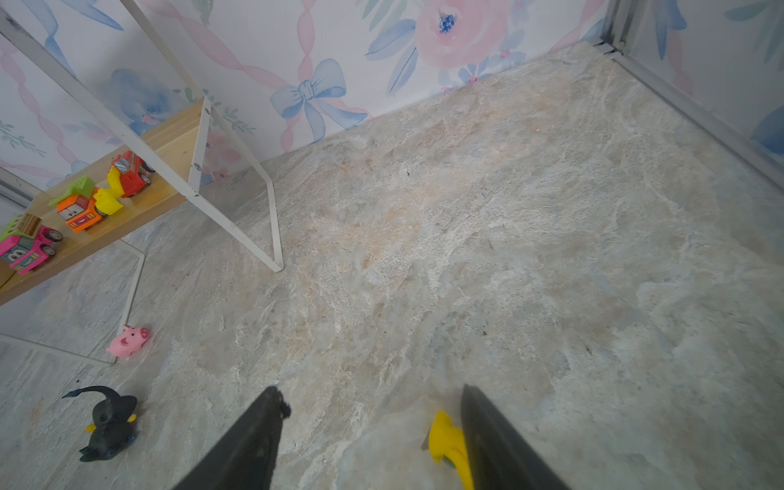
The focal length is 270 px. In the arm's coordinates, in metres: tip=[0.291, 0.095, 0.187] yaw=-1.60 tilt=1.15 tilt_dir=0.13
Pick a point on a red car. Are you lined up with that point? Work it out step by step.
Red car: pixel (132, 167)
Going straight down, the gripper lands at: (432, 436)
Error right in the image ≈ -0.248 m
Error up in the image ≈ 0.215 m
Image right, in the arm's axes = (cos(yaw), sin(yaw)) = (cos(-1.60), sin(-1.60)) = (-0.029, -1.000)
Image up, in the arm's axes = (-sin(yaw), cos(yaw)) = (1.000, -0.029)
Move = error right · image right + error up · image up = -0.248 · (-0.029, -1.000) + 0.215 · (1.000, -0.029) = (0.222, 0.242) m
Goal = tip + move = (0.291, 0.095) + (0.222, 0.242) = (0.513, 0.337) m
Distance to move = √(0.222² + 0.242²) = 0.328 m
Lined up (within 0.02 m)? 0.328 ≥ 0.02, so no
